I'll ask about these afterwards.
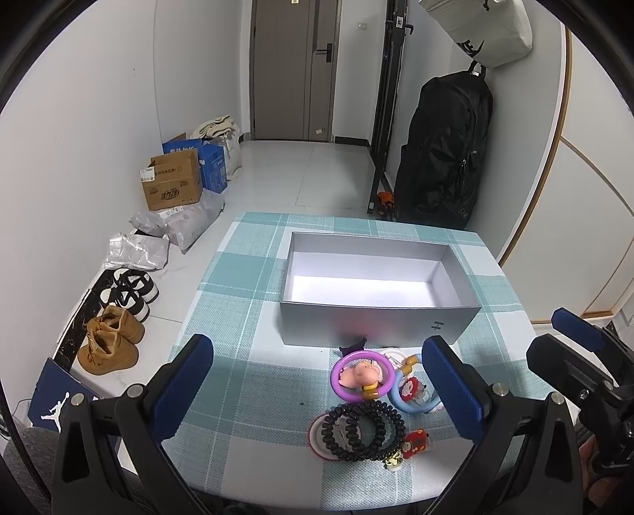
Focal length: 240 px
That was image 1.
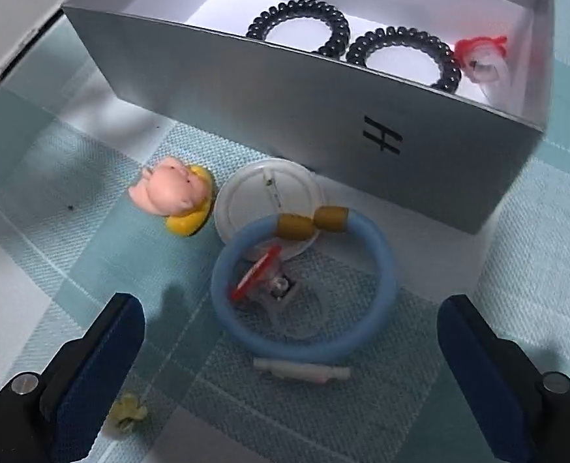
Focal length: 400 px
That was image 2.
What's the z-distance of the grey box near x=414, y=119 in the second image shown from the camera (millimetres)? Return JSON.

{"result_mm": 100}

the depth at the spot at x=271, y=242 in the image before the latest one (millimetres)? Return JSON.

{"result_mm": 340}

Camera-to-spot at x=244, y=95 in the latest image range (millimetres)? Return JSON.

{"result_mm": 129}

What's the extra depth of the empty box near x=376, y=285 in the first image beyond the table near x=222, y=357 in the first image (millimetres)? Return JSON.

{"result_mm": 79}

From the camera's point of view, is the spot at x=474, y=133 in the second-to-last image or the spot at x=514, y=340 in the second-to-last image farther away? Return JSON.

{"result": "spot at x=474, y=133 in the second-to-last image"}

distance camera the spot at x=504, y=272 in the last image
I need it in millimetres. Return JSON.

{"result_mm": 129}

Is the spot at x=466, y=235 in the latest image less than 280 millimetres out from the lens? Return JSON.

{"result": true}

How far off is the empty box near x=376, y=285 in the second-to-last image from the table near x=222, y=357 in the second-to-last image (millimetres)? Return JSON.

{"result_mm": 190}

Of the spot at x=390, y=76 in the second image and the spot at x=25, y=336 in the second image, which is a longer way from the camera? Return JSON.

{"result": "spot at x=25, y=336 in the second image"}

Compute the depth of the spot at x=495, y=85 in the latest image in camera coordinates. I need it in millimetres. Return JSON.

{"result_mm": 151}

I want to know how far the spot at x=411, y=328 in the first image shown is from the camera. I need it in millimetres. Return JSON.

{"result_mm": 204}

